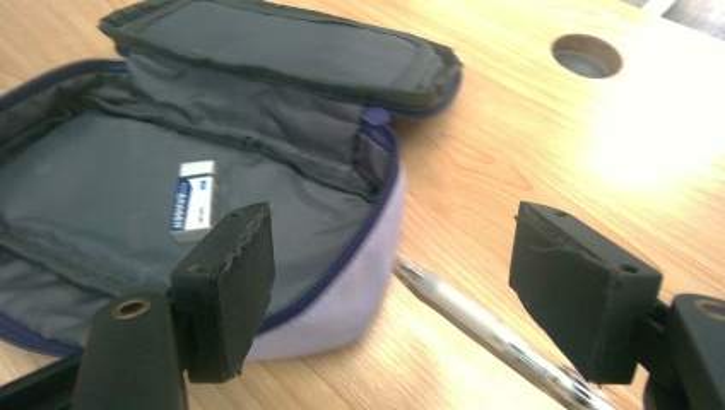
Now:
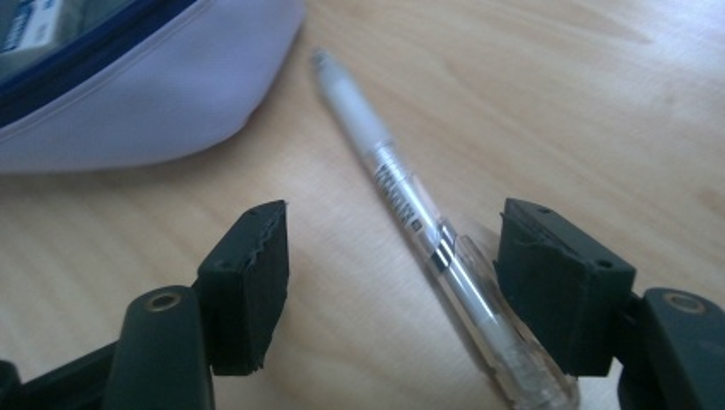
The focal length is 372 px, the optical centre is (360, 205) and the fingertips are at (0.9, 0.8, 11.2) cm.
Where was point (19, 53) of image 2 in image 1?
[184, 232]
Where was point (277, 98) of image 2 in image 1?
[384, 299]
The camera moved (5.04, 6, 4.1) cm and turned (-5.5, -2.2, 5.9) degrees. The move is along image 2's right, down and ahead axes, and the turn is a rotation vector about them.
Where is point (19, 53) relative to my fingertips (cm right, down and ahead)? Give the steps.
In image 1: (184, 232)
Lens distortion: small
Without the rotation = (184, 232) rotated by (5.5, 2.2, -5.9) degrees = (204, 213)
Disparity in x = 204 - 19 = 185 px
Pixels from centre = 204 - 360 = -156 px
Depth = (focal length · move right - pixels from centre · move ahead) / disparity = (372 · 5.04 - (-156) · 4.1) / 185 = (1874.88 - (-639.6)) / 185 = 2514.48 / 185 = 13.6 cm
Right of the camera = (x - centre x) · depth / focal length = (19 - 360) · 13.6 / 372 = -12.5 cm
Down from the camera = (y - centre y) · depth / focal length = (53 - 205) · 13.6 / 372 = -5.6 cm
From the fingertips = (right, down, depth) - fingertips = (-12.5, -5.6, 13.6) - (0.9, 0.8, 11.2) = (-13.4, -6.4, 2.4) cm
Is that point where the fingertips would close? no
